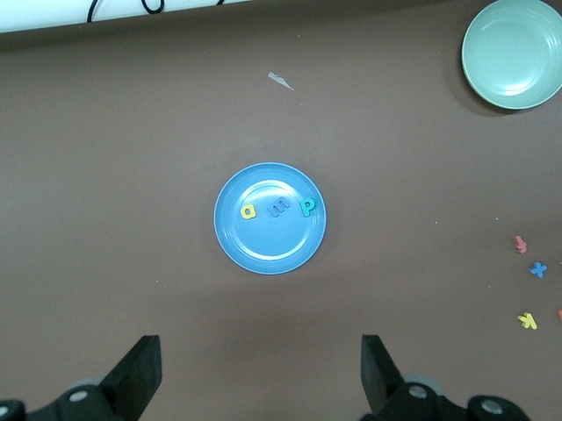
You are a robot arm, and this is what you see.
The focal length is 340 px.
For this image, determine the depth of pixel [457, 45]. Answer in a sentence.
I'd estimate 621 mm.

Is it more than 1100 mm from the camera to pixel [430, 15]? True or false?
false

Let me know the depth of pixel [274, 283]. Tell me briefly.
625 mm.

